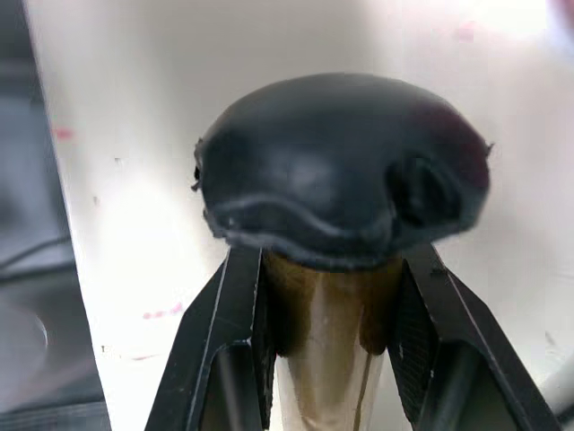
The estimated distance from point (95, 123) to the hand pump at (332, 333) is 15.7cm.
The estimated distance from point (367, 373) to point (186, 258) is 11.1cm.
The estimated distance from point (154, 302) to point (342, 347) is 12.5cm.
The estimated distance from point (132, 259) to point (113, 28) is 11.2cm.
